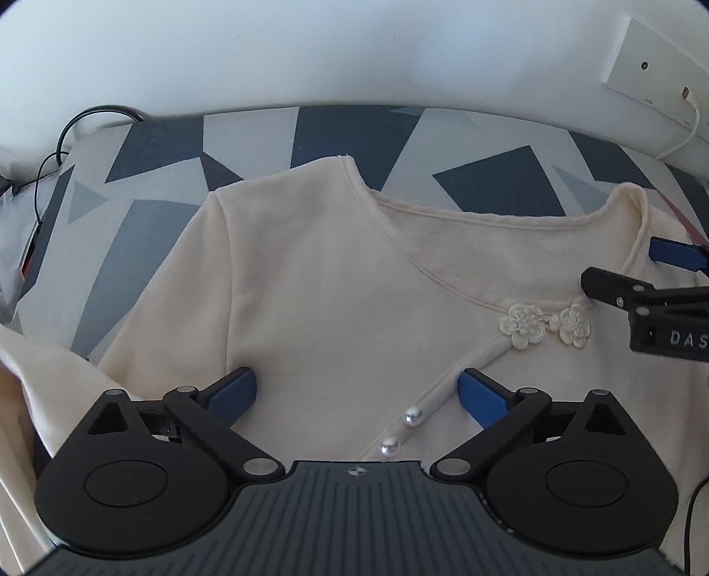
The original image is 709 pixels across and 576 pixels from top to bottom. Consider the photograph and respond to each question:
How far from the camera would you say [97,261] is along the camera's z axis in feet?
0.64

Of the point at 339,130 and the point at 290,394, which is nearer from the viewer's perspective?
the point at 290,394

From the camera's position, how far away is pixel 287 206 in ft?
0.57

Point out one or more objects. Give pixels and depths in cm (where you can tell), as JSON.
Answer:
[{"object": "flower knot fastening", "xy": [523, 325], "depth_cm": 15.6}, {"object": "socket panel", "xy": [652, 75]}, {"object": "white cable", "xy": [697, 119]}, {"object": "grey patterned cloth", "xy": [248, 133], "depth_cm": 24.4}]

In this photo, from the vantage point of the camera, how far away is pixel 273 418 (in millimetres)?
142

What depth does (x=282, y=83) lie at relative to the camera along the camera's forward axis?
246mm

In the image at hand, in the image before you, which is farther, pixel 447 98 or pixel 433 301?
pixel 447 98

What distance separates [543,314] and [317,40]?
263mm

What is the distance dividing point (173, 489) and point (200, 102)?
325 millimetres

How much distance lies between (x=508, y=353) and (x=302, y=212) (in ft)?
0.43

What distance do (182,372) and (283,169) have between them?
0.15m

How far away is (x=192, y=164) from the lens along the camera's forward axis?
231 mm

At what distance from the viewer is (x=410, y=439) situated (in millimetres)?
137

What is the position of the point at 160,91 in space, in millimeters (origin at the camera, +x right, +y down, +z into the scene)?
(-191, -196, 235)

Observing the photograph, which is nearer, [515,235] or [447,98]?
[515,235]

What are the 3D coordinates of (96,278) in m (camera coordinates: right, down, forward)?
(-0.192, -0.010, 0.188)

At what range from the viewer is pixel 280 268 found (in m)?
0.16

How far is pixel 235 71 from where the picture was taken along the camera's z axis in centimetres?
23.1
